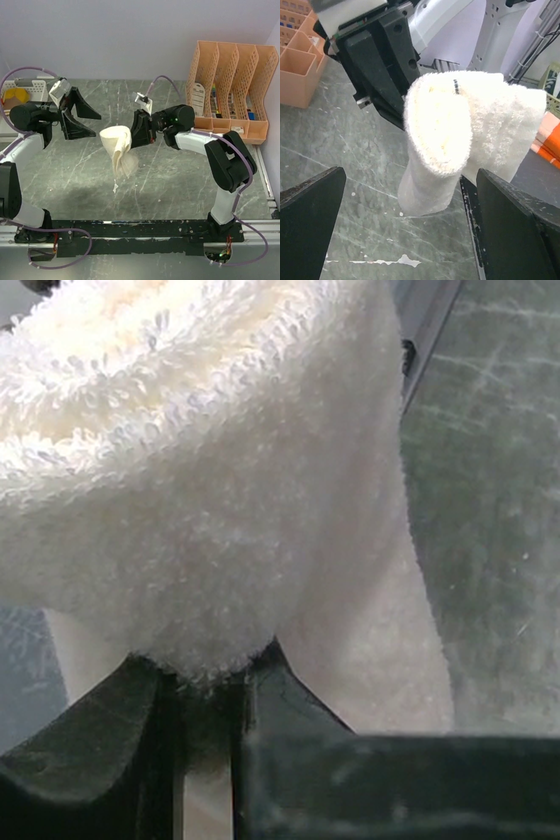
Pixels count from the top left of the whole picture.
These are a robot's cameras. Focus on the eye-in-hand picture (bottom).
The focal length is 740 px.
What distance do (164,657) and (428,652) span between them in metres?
0.091

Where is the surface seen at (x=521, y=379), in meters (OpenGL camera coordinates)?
(0.167, 0.126, -0.512)

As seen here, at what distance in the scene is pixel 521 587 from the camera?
1.367 feet

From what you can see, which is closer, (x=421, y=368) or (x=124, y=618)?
(x=124, y=618)

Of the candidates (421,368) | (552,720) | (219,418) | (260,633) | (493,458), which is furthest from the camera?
(421,368)

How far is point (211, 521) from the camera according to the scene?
0.092 metres

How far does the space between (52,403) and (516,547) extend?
386mm

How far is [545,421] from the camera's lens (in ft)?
1.573

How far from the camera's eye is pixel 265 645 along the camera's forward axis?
111mm

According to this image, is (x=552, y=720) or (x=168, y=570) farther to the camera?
(x=552, y=720)

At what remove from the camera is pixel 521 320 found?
0.549 metres

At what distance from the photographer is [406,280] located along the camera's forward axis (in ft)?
2.118

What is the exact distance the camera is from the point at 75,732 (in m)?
0.081

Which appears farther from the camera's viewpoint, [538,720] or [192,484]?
[538,720]

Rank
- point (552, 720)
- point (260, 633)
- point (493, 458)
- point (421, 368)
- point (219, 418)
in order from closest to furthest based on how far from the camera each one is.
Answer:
point (219, 418) → point (260, 633) → point (552, 720) → point (493, 458) → point (421, 368)

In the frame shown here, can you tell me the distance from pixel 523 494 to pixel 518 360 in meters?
0.126

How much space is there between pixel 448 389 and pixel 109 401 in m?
0.492

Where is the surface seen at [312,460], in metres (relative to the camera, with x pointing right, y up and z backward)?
(0.004, 0.013, -0.100)

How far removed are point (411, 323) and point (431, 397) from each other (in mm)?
99

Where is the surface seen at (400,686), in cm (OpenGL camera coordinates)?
(2.8, -2.9, -17.4)

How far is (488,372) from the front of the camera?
53.3 cm

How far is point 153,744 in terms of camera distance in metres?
0.078
